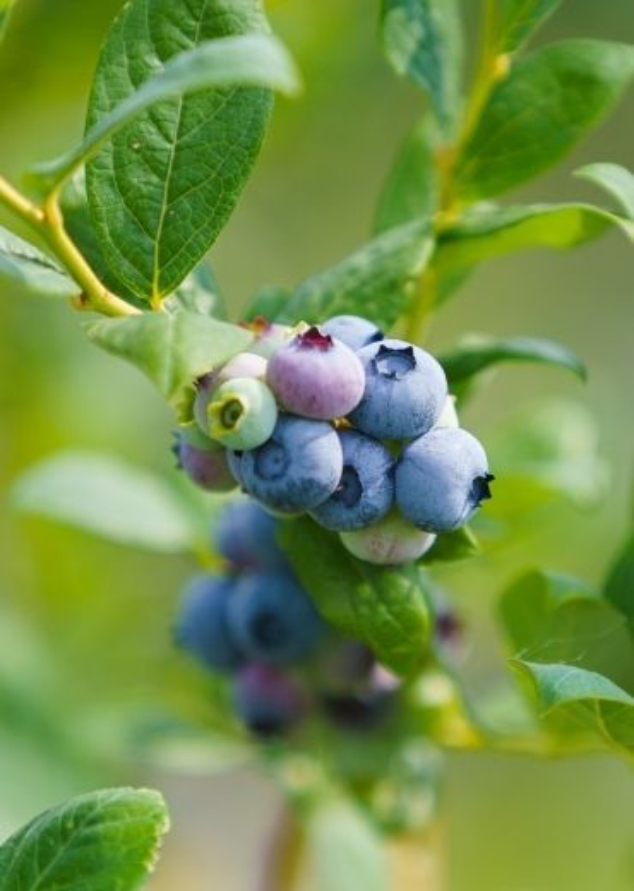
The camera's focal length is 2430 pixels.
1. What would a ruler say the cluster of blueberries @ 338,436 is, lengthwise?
0.047 m
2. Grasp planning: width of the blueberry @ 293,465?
0.016 m
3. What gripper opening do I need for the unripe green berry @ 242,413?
0.011 m
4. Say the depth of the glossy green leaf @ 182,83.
0.331 m
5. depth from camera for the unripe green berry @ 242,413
0.359 m
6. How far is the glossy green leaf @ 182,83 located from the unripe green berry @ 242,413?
0.053 m
